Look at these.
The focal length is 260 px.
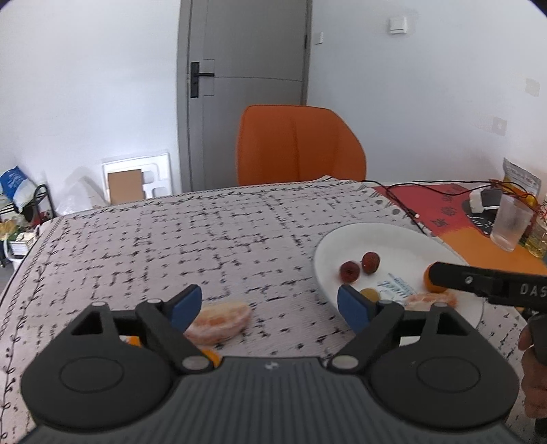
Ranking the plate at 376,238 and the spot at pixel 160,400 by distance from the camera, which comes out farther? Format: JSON {"value": "plate at 376,238"}
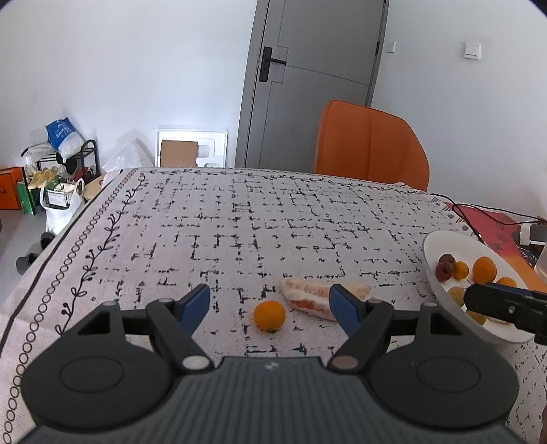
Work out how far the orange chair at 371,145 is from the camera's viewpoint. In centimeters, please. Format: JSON {"value_cm": 76.7}
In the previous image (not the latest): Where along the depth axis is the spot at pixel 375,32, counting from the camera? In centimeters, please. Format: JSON {"value_cm": 88.3}
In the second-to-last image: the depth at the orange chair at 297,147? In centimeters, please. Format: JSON {"value_cm": 79.8}
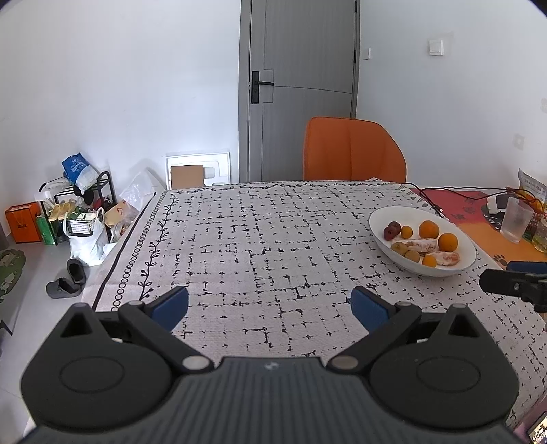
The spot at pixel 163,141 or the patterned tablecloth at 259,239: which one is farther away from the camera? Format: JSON {"value": "spot at pixel 163,141"}
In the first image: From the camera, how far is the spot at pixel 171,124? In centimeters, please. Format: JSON {"value_cm": 141.5}
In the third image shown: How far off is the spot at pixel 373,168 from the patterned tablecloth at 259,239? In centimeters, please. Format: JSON {"value_cm": 74.5}
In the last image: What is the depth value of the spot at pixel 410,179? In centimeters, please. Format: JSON {"value_cm": 125.8}
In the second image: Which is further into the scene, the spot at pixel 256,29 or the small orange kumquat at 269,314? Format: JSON {"value": "spot at pixel 256,29"}
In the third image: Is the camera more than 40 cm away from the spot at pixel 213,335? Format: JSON {"value": false}
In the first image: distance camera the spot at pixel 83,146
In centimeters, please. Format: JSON {"value_cm": 124.0}
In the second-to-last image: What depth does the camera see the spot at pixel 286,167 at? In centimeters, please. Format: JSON {"value_cm": 172.2}
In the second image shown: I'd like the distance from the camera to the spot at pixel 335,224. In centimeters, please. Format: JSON {"value_cm": 33.8}
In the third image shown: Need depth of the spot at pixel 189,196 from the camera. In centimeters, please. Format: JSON {"value_cm": 56.2}
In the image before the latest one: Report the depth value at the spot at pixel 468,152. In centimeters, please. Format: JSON {"value_cm": 81.6}
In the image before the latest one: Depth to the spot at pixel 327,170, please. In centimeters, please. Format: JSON {"value_cm": 66.0}
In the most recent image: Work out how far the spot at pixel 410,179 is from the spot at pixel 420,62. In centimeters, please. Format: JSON {"value_cm": 67.1}
